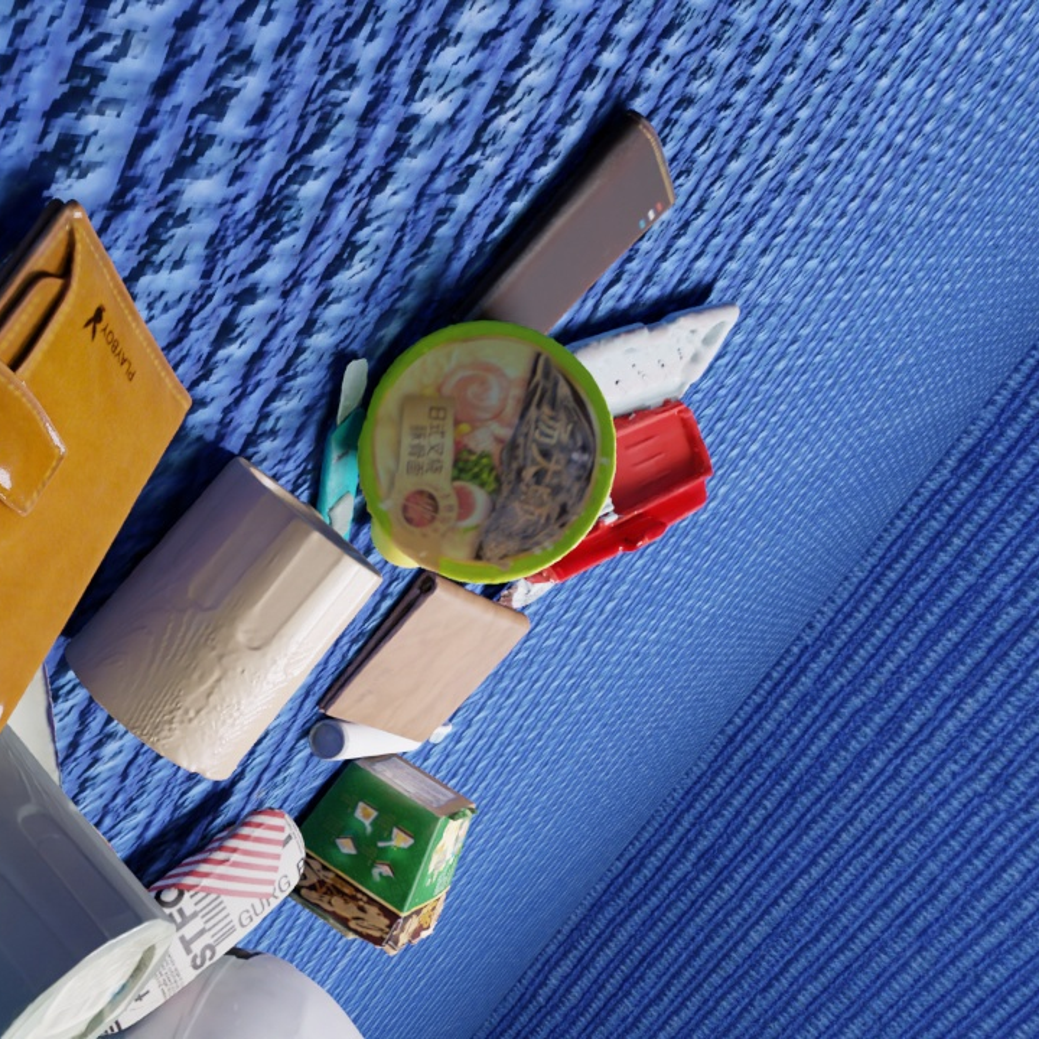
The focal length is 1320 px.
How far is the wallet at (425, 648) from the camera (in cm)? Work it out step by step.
Opposite edges: (320, 708), (528, 620)
True size across the line of sight ≈ 14.2 cm
Size in the image = √((528 − 320)² + (708 − 620)²) = 226 px
Distance = focal length × true size ÷ size in the image = 1320 × 14.2 ÷ 226 = 82.9 cm
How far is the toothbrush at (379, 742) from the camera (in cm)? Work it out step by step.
Opposite edges: (308, 731), (446, 737)
True size across the line of sight ≈ 9.6 cm
Size in the image = √((446 − 308)² + (737 − 731)²) = 138 px
Distance = focal length × true size ÷ size in the image = 1320 × 9.6 ÷ 138 = 91.8 cm
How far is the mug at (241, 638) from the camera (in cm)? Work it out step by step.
Opposite edges: (316, 510), (131, 734)
True size across the line of sight ≈ 12.1 cm
Size in the image = √((316 − 131)² + (734 − 510)²) = 291 px
Distance = focal length × true size ÷ size in the image = 1320 × 12.1 ÷ 291 = 54.9 cm
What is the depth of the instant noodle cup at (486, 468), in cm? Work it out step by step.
Opposite edges: (486, 320), (486, 584)
True size across the line of sight ≈ 12.4 cm
Size in the image = 584 − 320 = 264 px
Distance = focal length × true size ÷ size in the image = 1320 × 12.4 ÷ 264 = 62.0 cm
